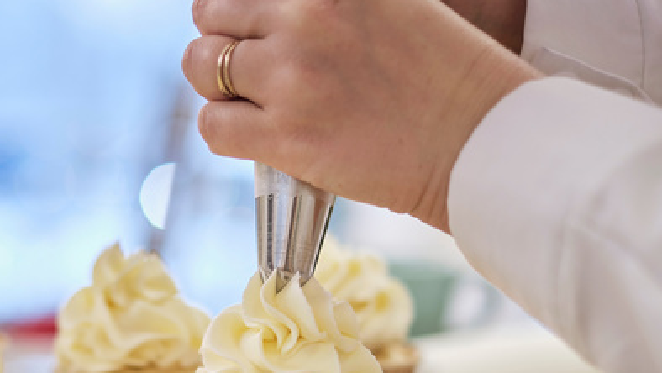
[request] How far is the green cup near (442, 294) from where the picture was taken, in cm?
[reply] 108.6 cm
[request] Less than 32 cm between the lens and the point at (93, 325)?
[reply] no
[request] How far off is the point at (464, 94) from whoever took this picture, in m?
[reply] 0.462 m
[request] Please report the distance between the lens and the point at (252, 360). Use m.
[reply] 0.544 m
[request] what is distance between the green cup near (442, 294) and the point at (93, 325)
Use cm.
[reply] 49.2 cm
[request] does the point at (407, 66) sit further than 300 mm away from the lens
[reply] yes
